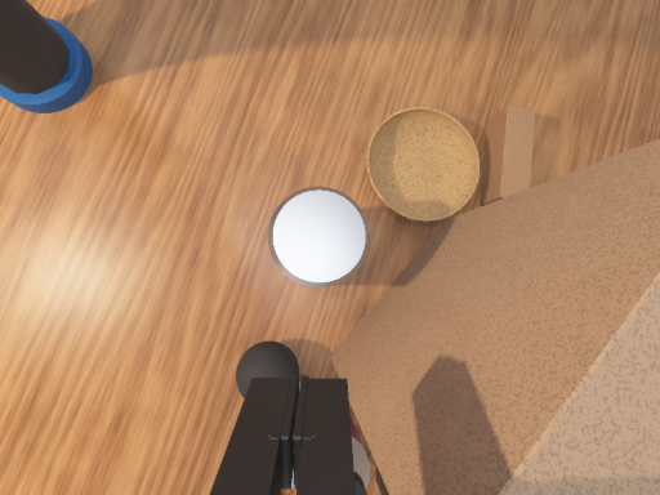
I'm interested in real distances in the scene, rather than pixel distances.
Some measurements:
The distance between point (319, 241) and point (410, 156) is 18 cm.
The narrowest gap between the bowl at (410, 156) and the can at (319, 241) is 4 cm.
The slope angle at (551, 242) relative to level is 90°.
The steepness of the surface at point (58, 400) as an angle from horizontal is 0°.
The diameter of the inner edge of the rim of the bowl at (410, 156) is 11 cm.
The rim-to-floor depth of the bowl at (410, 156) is 3 cm.
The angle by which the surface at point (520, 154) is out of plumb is 90°.
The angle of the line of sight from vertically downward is 8°.
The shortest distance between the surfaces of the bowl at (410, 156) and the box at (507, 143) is 2 cm.
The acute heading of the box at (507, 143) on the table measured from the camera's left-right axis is 82°.
